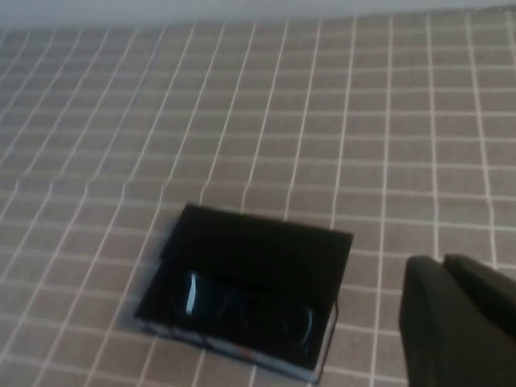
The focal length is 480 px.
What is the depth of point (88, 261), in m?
0.509
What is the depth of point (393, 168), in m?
0.511
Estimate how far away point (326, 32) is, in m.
0.672
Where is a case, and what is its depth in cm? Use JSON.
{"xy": [262, 246], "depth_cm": 43.8}
